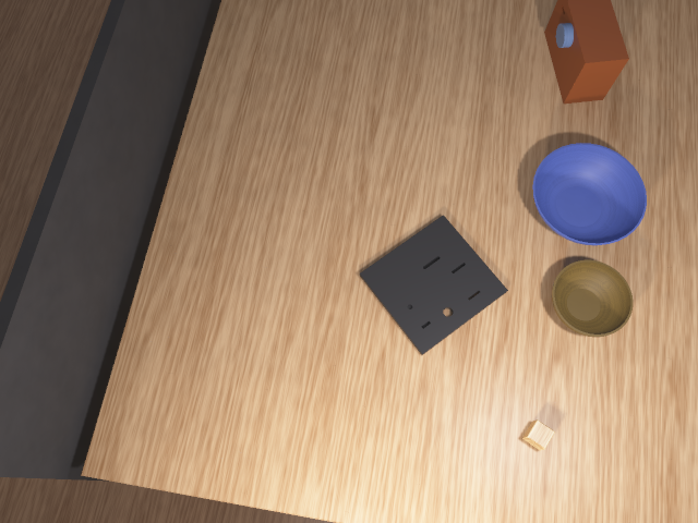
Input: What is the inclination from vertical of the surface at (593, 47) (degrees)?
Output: 90°.
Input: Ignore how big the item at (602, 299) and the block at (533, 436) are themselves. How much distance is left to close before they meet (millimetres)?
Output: 149 millimetres.
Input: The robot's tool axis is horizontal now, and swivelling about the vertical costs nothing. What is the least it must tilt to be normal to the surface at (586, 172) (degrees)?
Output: 51°.
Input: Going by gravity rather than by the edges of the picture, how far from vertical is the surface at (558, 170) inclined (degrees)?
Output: 44°.
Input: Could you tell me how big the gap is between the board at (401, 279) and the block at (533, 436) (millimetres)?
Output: 180 millimetres.
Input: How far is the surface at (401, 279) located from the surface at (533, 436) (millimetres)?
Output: 313 millimetres.
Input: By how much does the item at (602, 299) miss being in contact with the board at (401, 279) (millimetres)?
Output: 68 millimetres.
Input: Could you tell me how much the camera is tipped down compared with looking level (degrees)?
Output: 70°.
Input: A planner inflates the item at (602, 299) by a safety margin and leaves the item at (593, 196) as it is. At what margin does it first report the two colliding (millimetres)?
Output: 24 millimetres.
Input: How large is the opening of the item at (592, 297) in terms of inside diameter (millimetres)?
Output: 118 millimetres.
